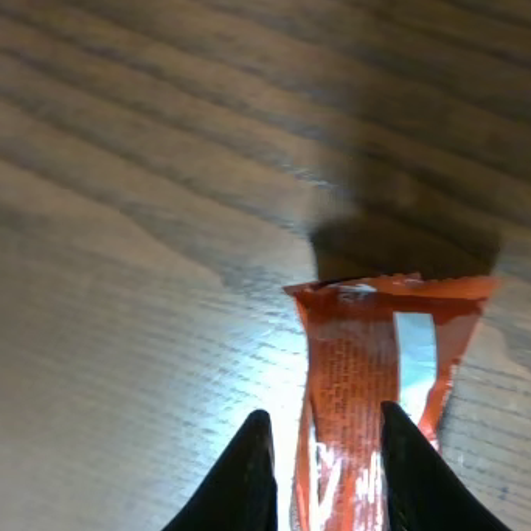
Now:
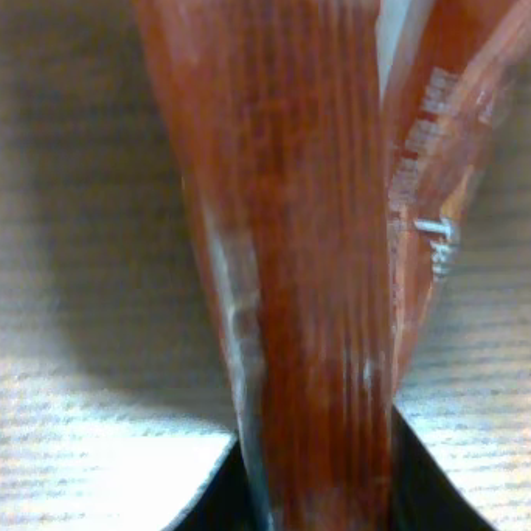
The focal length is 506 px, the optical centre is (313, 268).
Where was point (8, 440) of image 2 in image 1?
hidden
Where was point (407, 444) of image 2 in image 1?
on the gripper
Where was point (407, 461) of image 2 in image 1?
on the gripper
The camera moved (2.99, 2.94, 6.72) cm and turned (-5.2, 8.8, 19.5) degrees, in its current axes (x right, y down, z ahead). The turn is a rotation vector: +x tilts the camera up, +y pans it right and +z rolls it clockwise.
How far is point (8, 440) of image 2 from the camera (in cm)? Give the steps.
In image 1: hidden, so can't triangulate
Depth by eye: about 9.7 cm
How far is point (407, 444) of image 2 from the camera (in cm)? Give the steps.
In image 1: it moves with the camera, so can't triangulate
Depth by eye: about 7.6 cm
